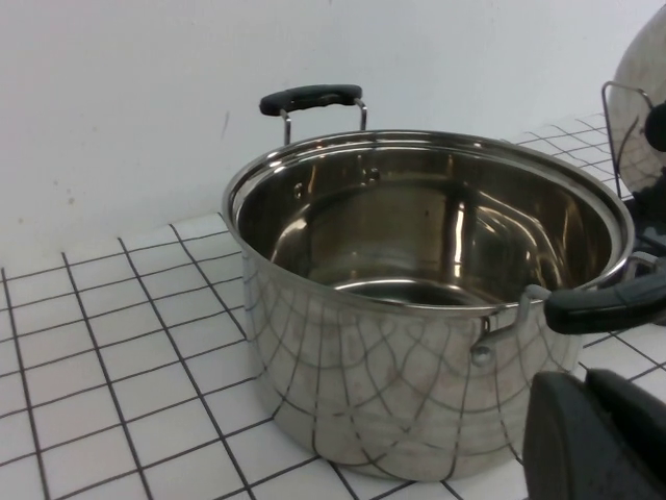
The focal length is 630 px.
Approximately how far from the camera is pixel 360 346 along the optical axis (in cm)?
29.7

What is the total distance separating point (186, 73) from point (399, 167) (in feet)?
0.709

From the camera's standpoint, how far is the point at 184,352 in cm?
44.2

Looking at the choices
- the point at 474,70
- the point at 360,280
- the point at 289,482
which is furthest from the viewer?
the point at 474,70

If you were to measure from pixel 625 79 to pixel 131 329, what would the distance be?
0.446 m

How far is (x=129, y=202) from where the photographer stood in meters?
0.578

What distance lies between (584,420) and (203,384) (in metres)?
0.350

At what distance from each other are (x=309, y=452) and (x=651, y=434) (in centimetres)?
30.0

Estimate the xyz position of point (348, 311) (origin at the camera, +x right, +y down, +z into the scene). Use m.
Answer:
(0.009, 0.025, 0.288)

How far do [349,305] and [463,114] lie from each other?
53.9 centimetres

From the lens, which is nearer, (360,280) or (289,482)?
(289,482)

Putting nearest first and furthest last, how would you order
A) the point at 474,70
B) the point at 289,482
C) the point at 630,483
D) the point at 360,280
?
the point at 630,483 < the point at 289,482 < the point at 360,280 < the point at 474,70

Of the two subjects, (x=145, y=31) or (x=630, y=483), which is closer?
(x=630, y=483)

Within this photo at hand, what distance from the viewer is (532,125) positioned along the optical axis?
845 mm

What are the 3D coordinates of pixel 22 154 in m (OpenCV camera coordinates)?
(-0.246, -0.083, 0.509)

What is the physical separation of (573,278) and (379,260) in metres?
0.157

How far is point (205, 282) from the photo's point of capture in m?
0.518

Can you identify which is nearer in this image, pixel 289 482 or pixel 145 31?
pixel 289 482

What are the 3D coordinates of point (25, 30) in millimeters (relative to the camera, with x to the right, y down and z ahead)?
(-222, -167, 464)

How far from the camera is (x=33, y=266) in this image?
532mm

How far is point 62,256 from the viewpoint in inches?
21.51

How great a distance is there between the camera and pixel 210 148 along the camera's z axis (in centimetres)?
59.8

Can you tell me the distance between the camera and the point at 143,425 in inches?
15.06
